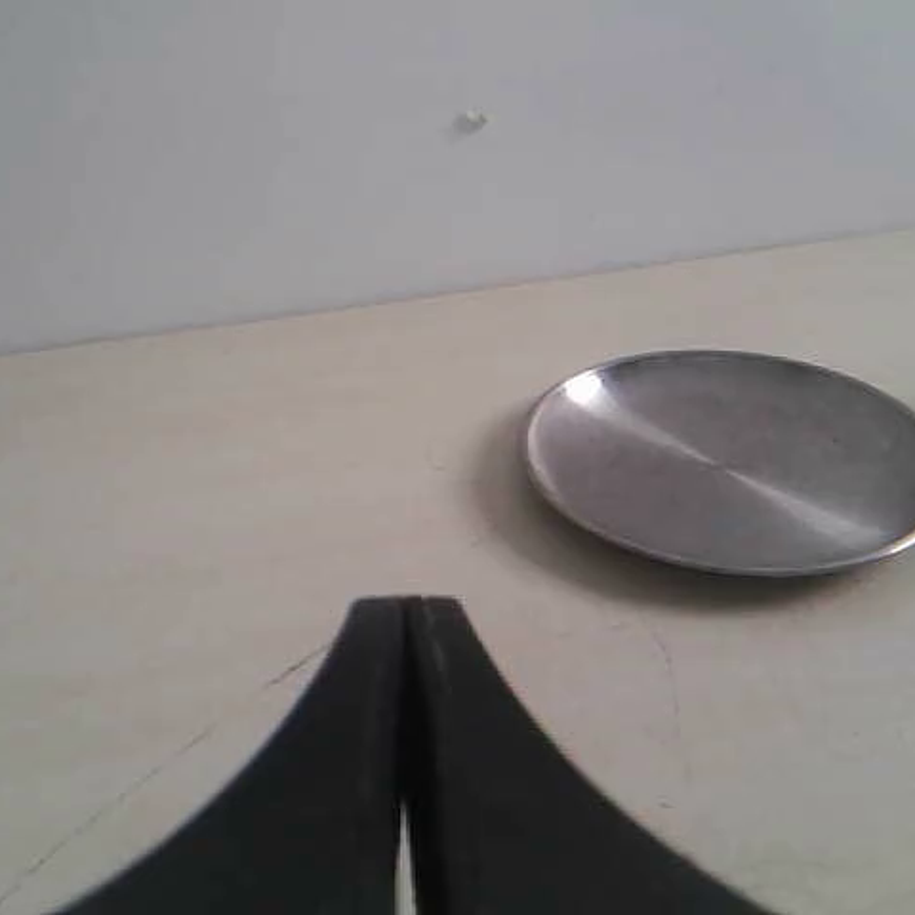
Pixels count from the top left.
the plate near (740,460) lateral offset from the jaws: right: 169 millimetres
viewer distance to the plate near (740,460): 478 millimetres
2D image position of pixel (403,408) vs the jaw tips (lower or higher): higher
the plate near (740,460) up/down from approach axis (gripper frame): down: 117 millimetres
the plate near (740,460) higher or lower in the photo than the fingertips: higher
